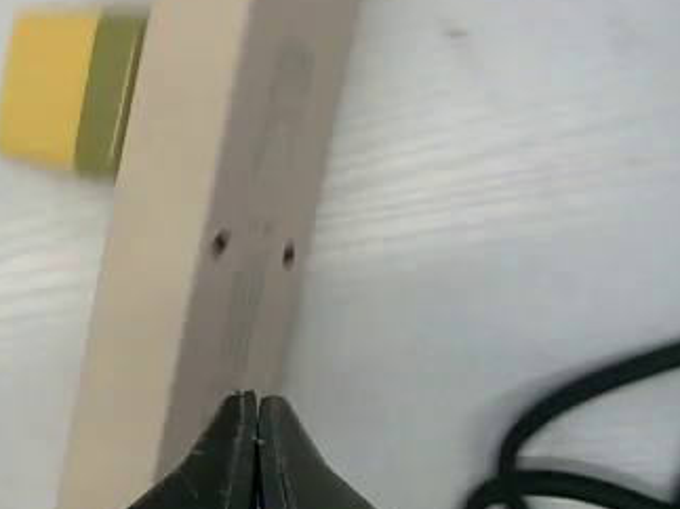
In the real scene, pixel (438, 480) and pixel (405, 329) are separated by 4.3 centimetres, point to point.
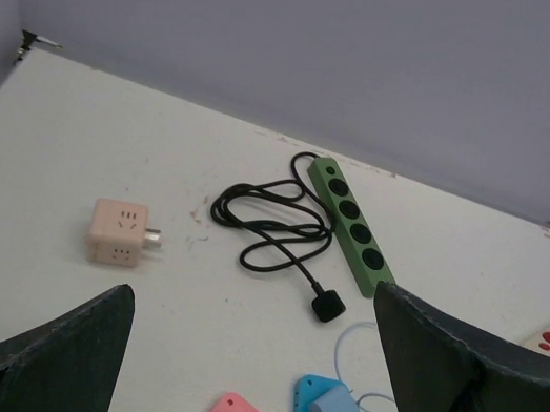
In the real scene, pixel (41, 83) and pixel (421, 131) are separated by 63.4 centimetres, point to point.
